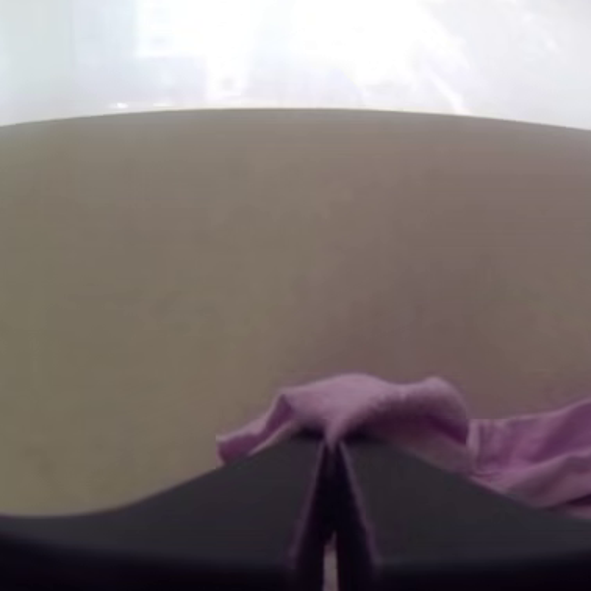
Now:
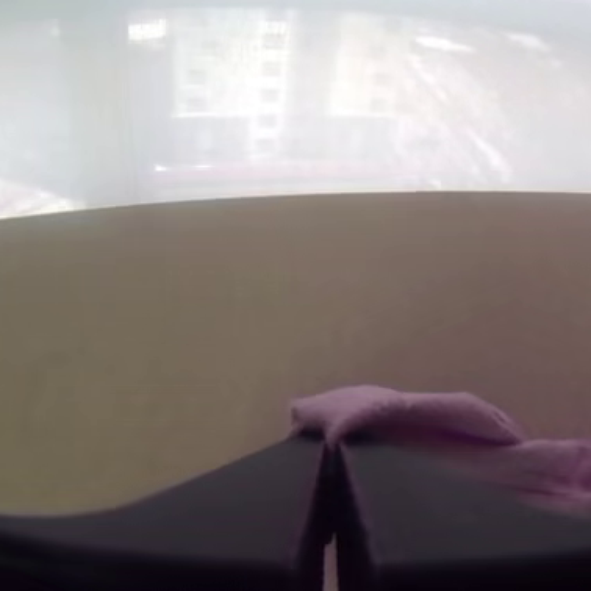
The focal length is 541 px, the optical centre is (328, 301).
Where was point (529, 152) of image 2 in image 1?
[519, 88]
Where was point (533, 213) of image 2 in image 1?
[534, 147]
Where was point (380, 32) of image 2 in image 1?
out of view
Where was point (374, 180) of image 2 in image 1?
[346, 110]
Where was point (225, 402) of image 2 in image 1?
[158, 370]
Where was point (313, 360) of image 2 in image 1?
[273, 314]
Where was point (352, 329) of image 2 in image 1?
[323, 274]
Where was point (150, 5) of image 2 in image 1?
out of view
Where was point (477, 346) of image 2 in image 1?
[479, 299]
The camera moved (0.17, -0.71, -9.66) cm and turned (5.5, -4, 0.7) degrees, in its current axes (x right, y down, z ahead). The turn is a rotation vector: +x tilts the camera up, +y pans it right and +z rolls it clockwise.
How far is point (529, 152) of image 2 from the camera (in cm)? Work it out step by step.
Match in image 1: (519, 88)
Lens distortion: too large to triangulate
Depth by eye: about 86.4 cm
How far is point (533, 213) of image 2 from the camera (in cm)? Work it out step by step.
Match in image 1: (534, 147)
Lens distortion: too large to triangulate
Depth by eye: about 60.6 cm
